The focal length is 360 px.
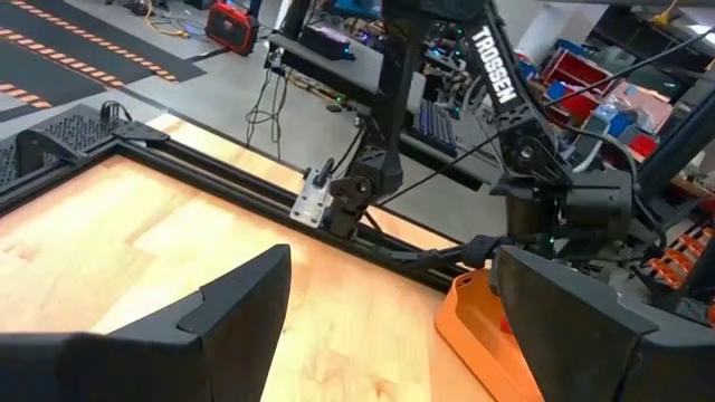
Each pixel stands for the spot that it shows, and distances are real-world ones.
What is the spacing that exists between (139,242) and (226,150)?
11.48 inches

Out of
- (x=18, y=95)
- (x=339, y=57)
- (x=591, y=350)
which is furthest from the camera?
(x=18, y=95)

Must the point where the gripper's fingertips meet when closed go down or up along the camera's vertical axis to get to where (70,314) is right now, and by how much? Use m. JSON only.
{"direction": "down", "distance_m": 0.087}

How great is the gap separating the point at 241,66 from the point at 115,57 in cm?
120.0

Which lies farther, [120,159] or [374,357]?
[120,159]

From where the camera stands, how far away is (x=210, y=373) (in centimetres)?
6.2

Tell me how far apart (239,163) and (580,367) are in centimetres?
66.9

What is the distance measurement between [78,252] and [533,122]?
20.86 inches

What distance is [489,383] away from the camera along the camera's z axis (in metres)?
0.49

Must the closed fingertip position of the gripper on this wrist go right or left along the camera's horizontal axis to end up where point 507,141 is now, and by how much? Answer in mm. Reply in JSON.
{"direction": "right", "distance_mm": 160}

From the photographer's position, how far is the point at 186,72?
2944mm

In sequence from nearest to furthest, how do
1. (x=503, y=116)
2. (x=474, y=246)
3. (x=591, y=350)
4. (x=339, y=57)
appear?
(x=591, y=350) < (x=503, y=116) < (x=474, y=246) < (x=339, y=57)

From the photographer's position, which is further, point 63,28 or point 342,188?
point 63,28

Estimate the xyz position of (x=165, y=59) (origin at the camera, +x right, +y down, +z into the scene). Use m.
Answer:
(-1.609, -1.199, 2.965)

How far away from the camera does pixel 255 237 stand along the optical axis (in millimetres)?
542

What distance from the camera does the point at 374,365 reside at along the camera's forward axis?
45.1cm

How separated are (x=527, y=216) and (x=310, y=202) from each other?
1.145 ft

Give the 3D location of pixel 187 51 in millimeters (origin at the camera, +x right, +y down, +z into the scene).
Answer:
(-1591, -1403, 3294)

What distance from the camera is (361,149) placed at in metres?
0.54

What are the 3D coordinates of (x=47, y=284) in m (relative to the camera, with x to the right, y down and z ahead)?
(-0.316, 0.080, 0.361)

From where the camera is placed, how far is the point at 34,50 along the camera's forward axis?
2261 mm

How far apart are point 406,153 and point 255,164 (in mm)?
522

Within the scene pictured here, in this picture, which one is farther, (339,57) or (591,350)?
(339,57)

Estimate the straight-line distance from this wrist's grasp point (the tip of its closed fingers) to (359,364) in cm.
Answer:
37.7

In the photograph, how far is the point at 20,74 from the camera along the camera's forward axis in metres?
2.02

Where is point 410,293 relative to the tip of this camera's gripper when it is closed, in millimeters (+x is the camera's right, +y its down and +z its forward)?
(72, 126, 484)

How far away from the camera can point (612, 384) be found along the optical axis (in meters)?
0.07
